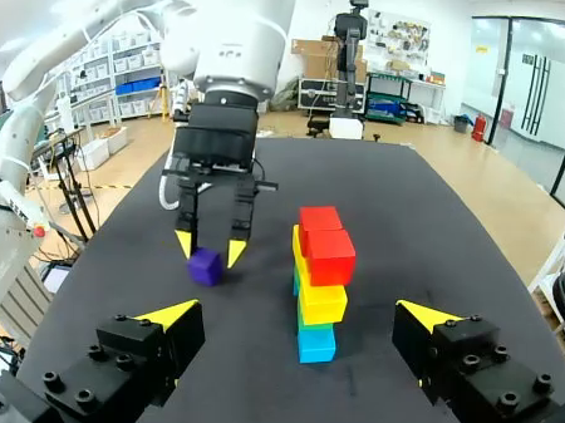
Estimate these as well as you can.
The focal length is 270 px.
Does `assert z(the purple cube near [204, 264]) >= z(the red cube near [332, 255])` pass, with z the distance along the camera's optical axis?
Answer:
yes
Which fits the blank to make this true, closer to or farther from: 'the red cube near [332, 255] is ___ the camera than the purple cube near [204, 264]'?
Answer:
closer to
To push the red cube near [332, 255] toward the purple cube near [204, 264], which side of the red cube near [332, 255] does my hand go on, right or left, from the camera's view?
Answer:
right
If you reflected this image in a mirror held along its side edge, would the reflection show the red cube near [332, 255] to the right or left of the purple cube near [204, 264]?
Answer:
left
